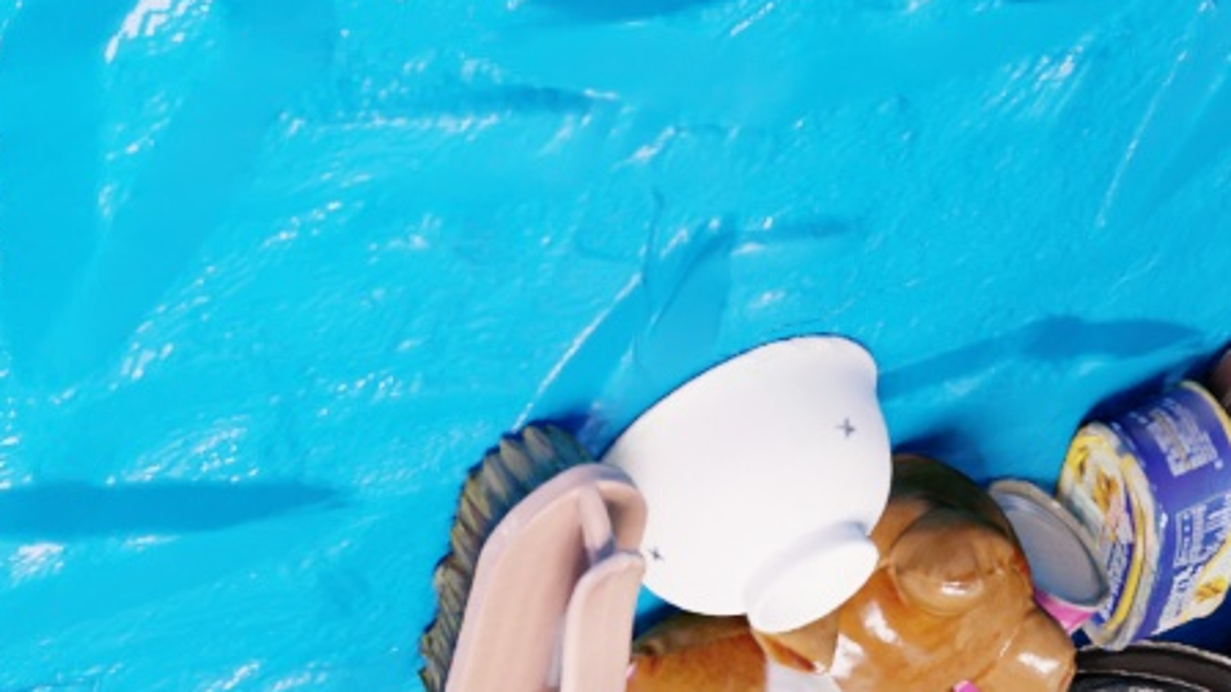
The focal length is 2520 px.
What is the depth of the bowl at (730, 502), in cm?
87.2
